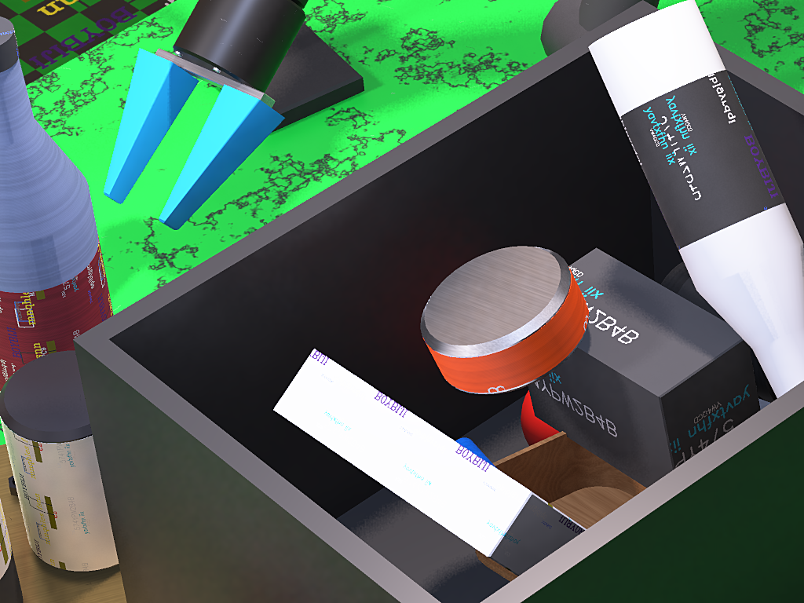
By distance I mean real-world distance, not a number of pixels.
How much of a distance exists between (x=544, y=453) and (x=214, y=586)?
0.684 ft

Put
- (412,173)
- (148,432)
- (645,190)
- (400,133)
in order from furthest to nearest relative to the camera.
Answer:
(400,133), (645,190), (412,173), (148,432)

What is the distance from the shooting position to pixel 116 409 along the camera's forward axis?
168.2cm

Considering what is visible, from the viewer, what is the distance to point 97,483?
1819 millimetres

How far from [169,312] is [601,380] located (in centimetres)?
22.9

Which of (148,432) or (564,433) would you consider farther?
(564,433)

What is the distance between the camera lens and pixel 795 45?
7.147ft

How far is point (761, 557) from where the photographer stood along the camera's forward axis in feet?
5.374

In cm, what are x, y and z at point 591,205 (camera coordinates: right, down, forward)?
(10.9, -5.5, 189.6)

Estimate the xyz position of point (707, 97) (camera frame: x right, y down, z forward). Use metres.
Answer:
(0.156, -0.104, 1.676)

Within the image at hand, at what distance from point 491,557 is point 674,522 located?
0.093m

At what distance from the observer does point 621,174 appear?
190.1 cm

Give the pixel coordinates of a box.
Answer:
(425,466)

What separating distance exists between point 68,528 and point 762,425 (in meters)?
0.442

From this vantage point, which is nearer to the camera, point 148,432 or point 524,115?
point 148,432

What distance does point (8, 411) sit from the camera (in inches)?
71.24

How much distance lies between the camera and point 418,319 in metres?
1.840

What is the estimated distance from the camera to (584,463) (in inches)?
71.52
